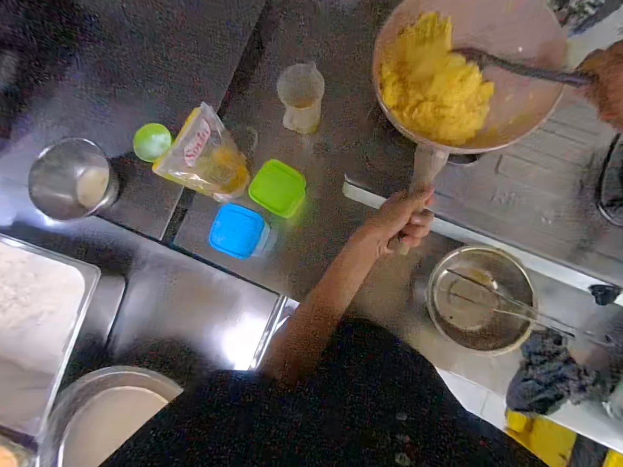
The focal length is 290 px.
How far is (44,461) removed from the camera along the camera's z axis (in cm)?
56.7

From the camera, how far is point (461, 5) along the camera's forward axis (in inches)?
33.79

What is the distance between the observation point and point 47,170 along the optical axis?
0.632 metres

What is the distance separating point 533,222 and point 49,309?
1.111 meters

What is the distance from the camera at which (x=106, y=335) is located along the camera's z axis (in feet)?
2.304

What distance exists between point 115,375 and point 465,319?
78.7cm

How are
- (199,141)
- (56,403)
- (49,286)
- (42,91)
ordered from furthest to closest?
(42,91) → (49,286) → (56,403) → (199,141)

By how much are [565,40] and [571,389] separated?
34.71 inches

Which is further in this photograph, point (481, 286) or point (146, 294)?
point (146, 294)

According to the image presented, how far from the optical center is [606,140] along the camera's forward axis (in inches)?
20.79

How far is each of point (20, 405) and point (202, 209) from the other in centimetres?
57.8

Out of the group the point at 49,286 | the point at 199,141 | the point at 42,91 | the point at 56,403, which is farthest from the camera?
the point at 42,91

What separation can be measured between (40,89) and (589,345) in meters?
1.481

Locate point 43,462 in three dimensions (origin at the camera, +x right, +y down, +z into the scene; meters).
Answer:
(-0.522, 0.446, 0.567)

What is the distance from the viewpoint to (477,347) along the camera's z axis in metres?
0.629

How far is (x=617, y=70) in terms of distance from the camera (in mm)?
335

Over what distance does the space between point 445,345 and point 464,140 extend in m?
0.434

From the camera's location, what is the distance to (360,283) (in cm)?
46.7

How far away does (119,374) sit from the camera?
0.660 metres

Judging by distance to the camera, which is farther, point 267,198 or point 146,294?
point 146,294

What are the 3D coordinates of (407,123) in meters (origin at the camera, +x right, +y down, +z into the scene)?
(0.172, -0.198, 0.522)

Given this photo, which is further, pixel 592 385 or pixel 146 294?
pixel 146 294

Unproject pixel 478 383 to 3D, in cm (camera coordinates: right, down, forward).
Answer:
(35.2, 31.7, 61.5)
